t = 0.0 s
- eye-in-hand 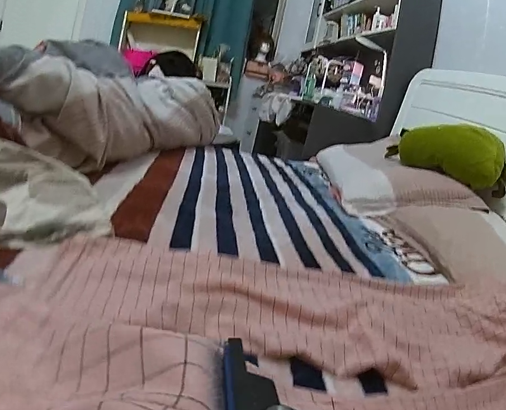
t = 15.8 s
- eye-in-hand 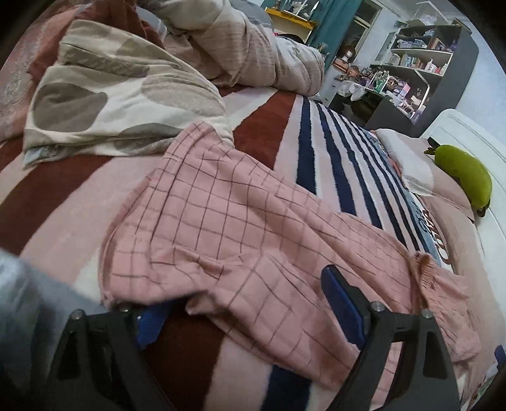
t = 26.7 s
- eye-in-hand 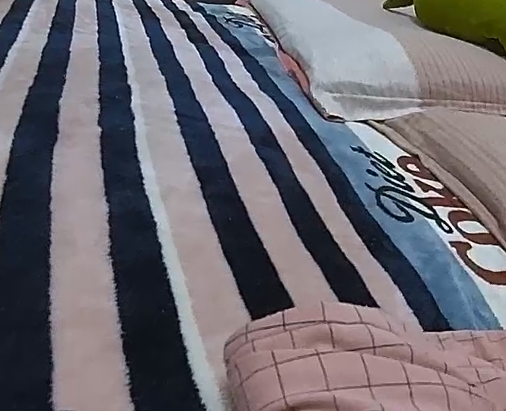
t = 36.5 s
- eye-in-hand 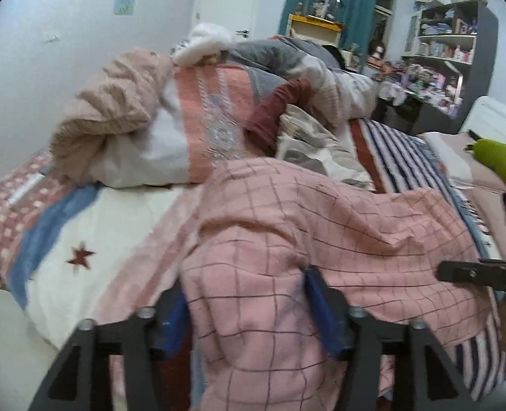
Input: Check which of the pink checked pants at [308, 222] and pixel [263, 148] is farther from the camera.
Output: My answer is pixel [263, 148].
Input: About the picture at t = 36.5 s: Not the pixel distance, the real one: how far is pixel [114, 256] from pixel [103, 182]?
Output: Around 0.158 meters.
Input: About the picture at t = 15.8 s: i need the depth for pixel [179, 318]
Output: About 0.091 meters from the camera.
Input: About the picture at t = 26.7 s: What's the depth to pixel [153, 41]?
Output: Estimated at 0.644 meters.
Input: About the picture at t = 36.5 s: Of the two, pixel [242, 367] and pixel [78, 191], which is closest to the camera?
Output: Looks like pixel [242, 367].
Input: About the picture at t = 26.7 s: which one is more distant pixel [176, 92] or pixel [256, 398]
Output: Pixel [176, 92] is further away.
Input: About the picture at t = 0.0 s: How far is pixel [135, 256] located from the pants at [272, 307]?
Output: I get 0.179 meters.
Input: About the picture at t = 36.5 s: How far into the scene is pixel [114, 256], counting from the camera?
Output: Approximately 0.244 meters.
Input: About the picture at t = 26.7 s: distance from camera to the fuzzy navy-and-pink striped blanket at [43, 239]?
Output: That's 0.243 meters.
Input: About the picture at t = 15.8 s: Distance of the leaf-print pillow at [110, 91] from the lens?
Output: I'd estimate 0.142 meters.
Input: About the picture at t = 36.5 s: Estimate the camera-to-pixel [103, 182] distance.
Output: Approximately 0.324 meters.
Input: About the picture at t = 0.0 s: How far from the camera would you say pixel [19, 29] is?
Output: Around 2.377 meters.
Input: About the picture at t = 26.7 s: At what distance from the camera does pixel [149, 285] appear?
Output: It's about 0.243 meters away.
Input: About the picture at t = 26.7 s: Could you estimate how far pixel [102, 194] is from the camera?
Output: Around 0.296 meters.
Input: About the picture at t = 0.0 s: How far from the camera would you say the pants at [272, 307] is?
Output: That's 0.369 meters.
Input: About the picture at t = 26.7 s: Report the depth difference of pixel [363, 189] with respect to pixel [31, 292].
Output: The gap is 0.236 meters.
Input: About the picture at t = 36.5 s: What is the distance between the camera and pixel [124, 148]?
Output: That's 0.319 meters.
